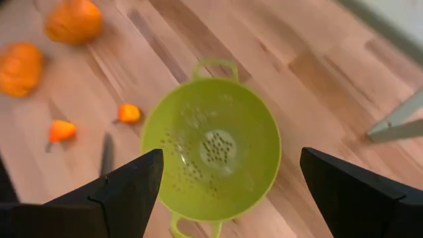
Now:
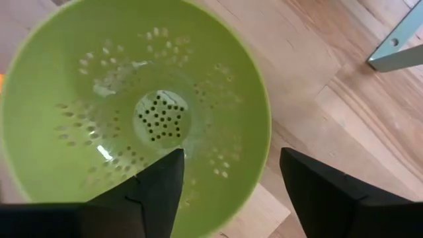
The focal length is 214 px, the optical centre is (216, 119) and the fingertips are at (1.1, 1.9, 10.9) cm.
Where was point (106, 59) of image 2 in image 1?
[194, 108]
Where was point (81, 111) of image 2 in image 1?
[173, 134]
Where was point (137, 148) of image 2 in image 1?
[198, 163]
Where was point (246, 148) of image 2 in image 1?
[265, 174]
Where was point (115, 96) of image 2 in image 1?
[192, 129]
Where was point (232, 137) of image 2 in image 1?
[259, 167]
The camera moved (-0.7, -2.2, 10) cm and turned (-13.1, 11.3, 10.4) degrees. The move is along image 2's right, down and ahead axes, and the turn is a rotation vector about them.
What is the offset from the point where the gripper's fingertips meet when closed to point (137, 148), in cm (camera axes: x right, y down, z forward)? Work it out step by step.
Same point in image 1: (198, 163)
Lens distortion: small
Without the rotation = (198, 163) rotated by (13.1, -11.3, -10.4) degrees = (159, 121)
Shift in y = 121 - 148 = -27 px
Pixels from centre = 121 - 119 = 2 px
Depth = (focal length * move down - pixels from centre * move ahead) / shift = (214 * (-2.2) - 2 * 10) / (-27) = (-470.8 - 20) / (-27) = -490.8 / (-27) = 18.2 cm
Right of the camera = (x - centre x) * depth / focal length = (137 - 216) * 18.2 / 214 = -6.7 cm
Down from the camera = (y - centre y) * depth / focal length = (148 - 119) * 18.2 / 214 = 2.5 cm
From the fingertips = (right, down, depth) - fingertips = (-6.7, 2.5, 18.2) - (1.1, 1.9, 10.9) = (-7.8, 0.6, 7.3) cm
Between the fingers? no
